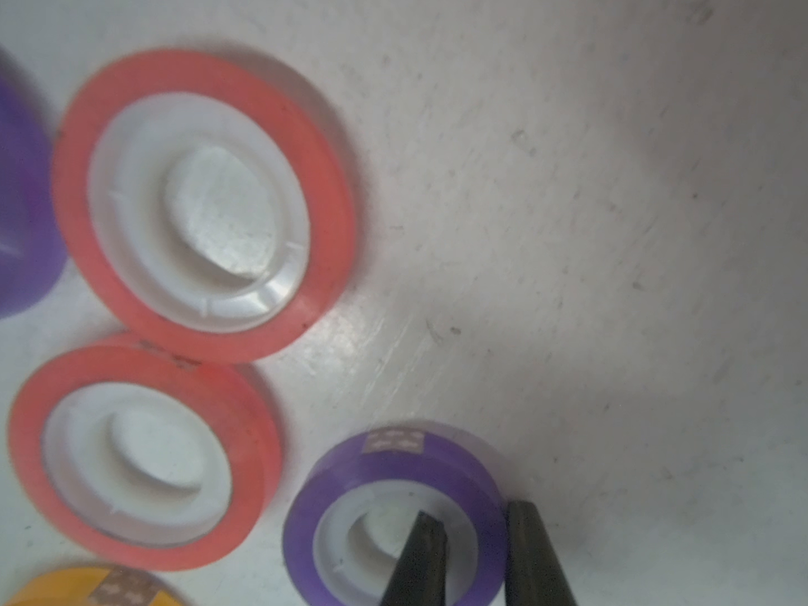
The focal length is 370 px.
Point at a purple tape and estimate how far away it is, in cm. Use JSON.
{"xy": [446, 468], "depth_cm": 8.1}
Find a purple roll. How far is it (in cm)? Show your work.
Position in the image: (390, 473)
Opposite edges: (284, 525), (505, 525)
Span in pixels = 505 - 284 = 221 px
Real span ≈ 5.0 cm
Distance from the camera = focal length × real span / span in pixels = 370 × 5.0 / 221 = 8.4 cm
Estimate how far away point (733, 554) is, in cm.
10.0
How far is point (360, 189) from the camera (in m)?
0.07
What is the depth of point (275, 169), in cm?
6.8
